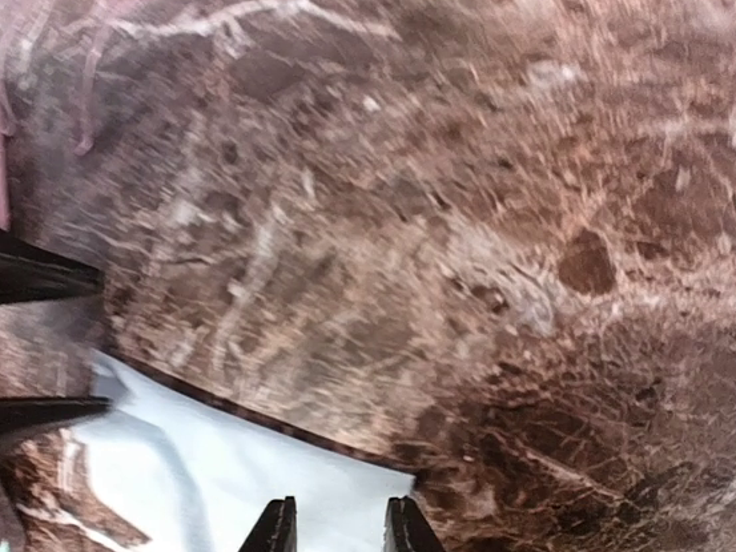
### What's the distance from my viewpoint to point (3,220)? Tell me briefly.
Around 8 inches.

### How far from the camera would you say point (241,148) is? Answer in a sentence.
Its depth is about 6 inches.

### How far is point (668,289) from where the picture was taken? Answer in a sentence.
Point (668,289) sits about 4 inches away.

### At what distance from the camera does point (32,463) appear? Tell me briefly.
Approximately 7 inches.

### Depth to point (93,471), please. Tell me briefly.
Looks like 6 inches.

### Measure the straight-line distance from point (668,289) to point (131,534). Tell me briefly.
~8 inches

